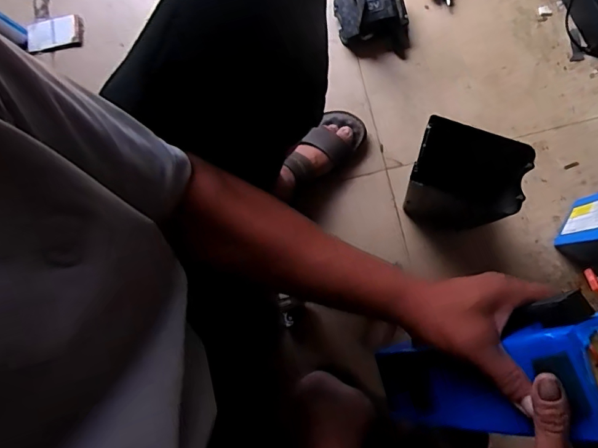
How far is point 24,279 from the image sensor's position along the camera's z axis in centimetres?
23.4

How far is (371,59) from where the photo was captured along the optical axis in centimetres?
83.4

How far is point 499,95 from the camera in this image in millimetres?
784

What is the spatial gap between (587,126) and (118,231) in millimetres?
824

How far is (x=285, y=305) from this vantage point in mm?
728

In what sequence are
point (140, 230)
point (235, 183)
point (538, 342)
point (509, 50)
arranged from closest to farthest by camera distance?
point (140, 230)
point (538, 342)
point (235, 183)
point (509, 50)

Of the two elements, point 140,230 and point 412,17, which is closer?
point 140,230

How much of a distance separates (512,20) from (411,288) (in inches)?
28.02

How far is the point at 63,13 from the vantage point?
961 millimetres

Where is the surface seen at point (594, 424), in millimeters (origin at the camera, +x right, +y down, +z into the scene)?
(216, 146, 307)

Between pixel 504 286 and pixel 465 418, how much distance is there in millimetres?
138

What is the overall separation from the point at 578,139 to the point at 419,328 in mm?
618

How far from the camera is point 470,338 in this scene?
0.359 meters

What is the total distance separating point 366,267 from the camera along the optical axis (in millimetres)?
386

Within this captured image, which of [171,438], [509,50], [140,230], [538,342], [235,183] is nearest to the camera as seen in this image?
[171,438]

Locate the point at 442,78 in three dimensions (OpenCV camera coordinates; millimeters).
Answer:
(284, -287, 806)

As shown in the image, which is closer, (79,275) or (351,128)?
(79,275)

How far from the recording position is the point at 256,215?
0.394 m

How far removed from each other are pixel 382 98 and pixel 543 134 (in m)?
0.317

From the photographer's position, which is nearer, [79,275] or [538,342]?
[79,275]

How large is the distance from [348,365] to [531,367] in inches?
18.80

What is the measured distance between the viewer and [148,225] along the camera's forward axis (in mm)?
307

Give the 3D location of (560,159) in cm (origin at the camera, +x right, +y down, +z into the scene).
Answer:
(49.0, -11.9, 74.5)
